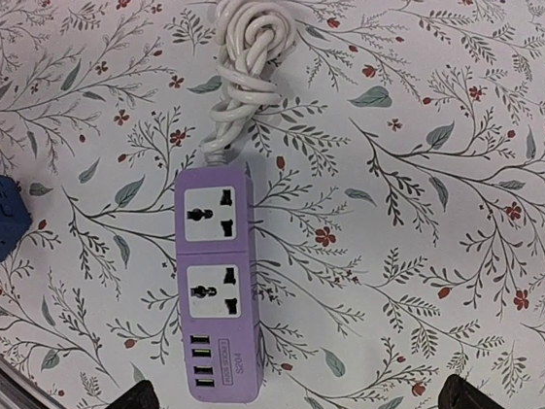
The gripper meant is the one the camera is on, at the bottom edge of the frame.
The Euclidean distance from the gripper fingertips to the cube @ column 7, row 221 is 28 centimeters.
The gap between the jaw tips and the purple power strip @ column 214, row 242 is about 13 centimeters.
